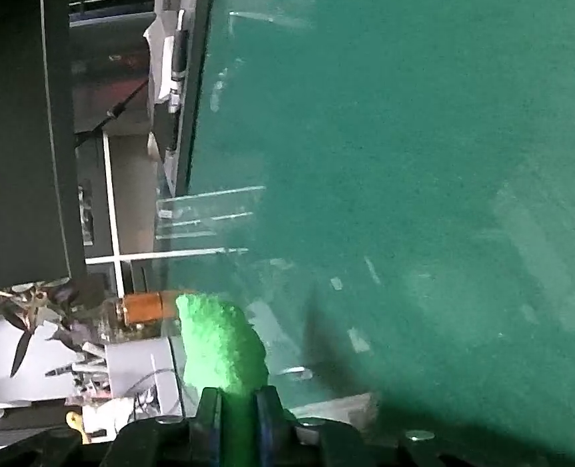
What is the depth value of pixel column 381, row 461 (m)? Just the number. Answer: 0.082
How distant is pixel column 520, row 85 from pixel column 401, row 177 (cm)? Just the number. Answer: 5.4
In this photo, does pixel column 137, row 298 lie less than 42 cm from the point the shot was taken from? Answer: no
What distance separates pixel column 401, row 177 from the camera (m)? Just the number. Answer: 0.148
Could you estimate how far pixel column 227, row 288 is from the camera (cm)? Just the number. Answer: 34.1
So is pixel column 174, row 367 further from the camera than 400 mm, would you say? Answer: yes
